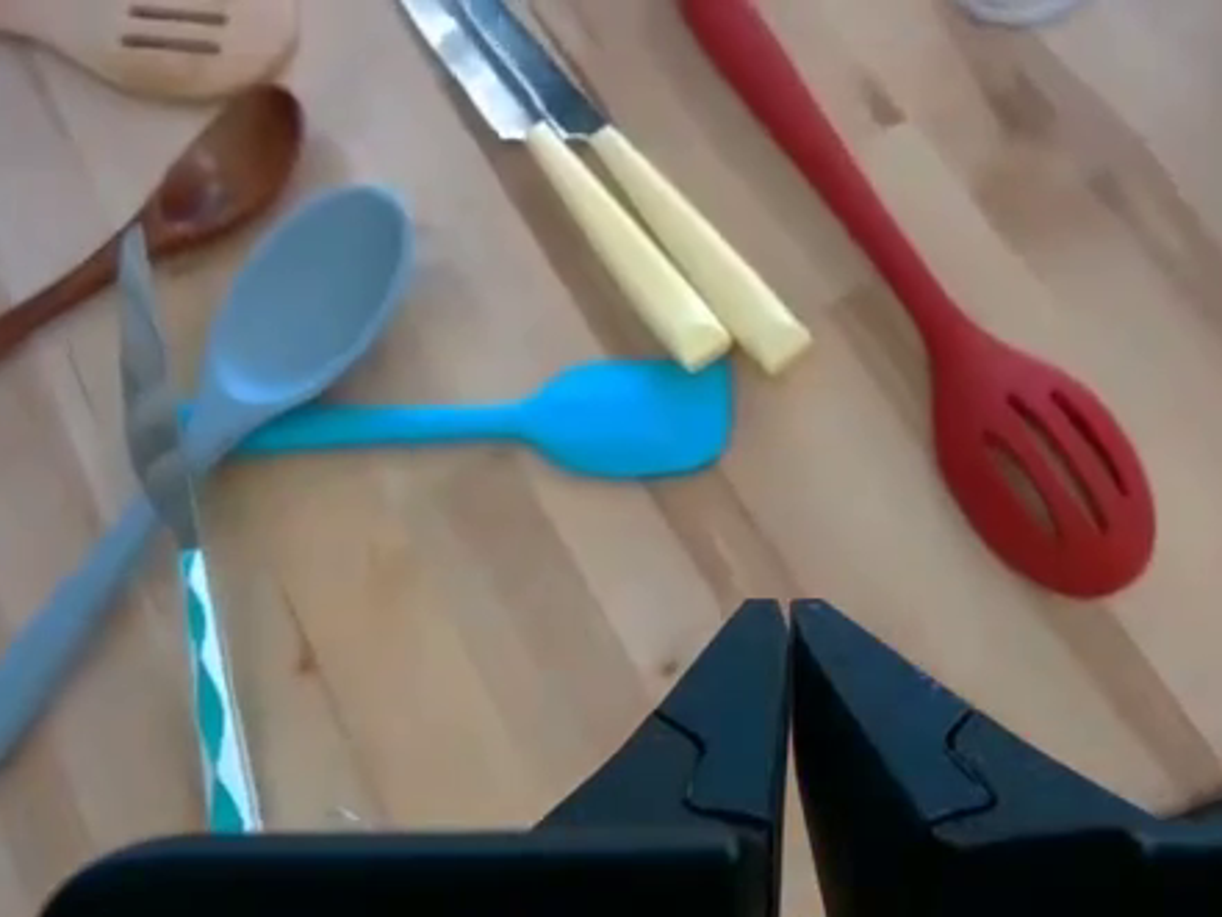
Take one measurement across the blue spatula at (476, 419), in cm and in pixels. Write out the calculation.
Real size ≈ 15.1 cm
Opposite edges: (281, 419), (730, 419)
Apparent size = 730 - 281 = 449 px
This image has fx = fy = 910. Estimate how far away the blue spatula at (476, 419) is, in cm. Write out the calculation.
Depth = focal length * real size / apparent size = 910 * 15.1 / 449 = 30.6 cm
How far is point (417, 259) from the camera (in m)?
0.317
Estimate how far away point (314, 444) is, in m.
0.301
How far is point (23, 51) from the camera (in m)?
0.354
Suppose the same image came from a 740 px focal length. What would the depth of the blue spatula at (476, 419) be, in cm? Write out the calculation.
Depth = focal length * real size / apparent size = 740 * 15.1 / 449 = 24.9 cm
